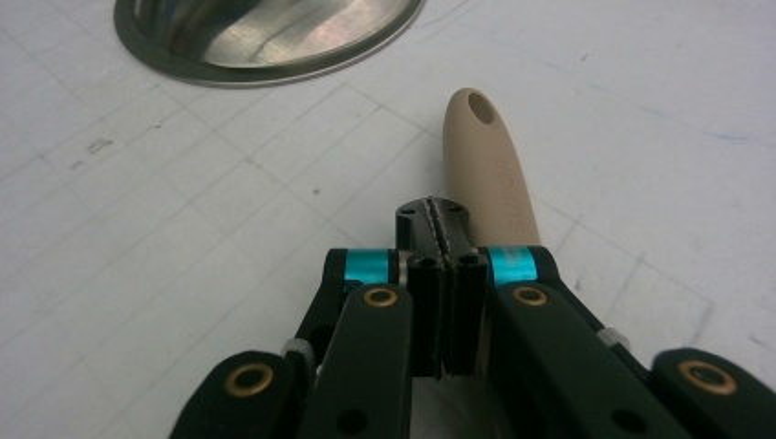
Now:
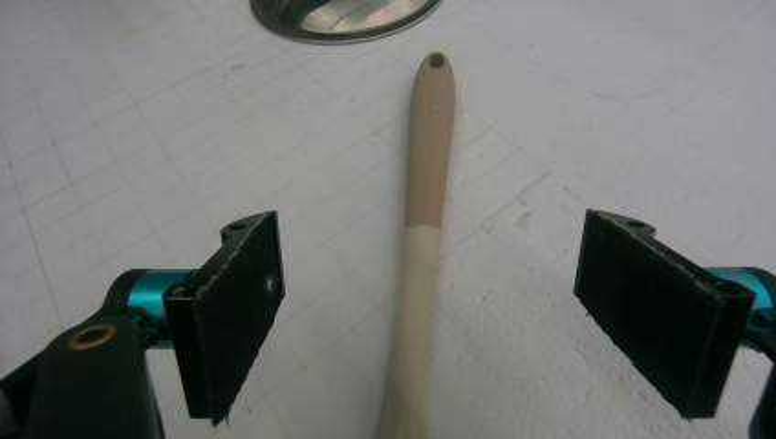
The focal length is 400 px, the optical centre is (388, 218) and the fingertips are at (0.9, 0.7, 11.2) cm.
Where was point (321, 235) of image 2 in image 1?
out of view
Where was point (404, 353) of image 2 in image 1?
out of view
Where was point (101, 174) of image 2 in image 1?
out of view
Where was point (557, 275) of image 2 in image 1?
out of view
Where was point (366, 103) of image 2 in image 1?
[344, 192]
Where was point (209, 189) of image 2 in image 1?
out of view
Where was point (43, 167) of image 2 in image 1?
out of view
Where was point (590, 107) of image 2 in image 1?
[721, 159]
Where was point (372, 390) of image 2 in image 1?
out of view
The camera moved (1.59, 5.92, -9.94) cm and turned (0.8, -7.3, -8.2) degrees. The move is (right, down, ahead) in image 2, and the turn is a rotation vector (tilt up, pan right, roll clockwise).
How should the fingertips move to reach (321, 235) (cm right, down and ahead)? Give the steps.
Same point in image 1: out of view, so can't triangulate
Depth ≈ 17.9 cm
Right of the camera = (x - centre x) * depth / focal length = (321 - 388) * 17.9 / 400 = -3.0 cm
Down from the camera = (y - centre y) * depth / focal length = (235 - 218) * 17.9 / 400 = 0.8 cm
From the fingertips = (right, down, depth) - fingertips = (-3.0, 0.8, 17.9) - (0.9, 0.7, 11.2) = (-3.9, 0.1, 6.7) cm
Between the fingers? no
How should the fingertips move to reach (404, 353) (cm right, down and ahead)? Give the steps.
Same point in image 1: out of view, so can't triangulate
Depth ≈ 14.7 cm
Right of the camera = (x - centre x) * depth / focal length = (404 - 388) * 14.7 / 400 = 0.6 cm
Down from the camera = (y - centre y) * depth / focal length = (353 - 218) * 14.7 / 400 = 5.0 cm
From the fingertips = (right, down, depth) - fingertips = (0.6, 5.0, 14.7) - (0.9, 0.7, 11.2) = (-0.3, 4.3, 3.5) cm
Between the fingers? no
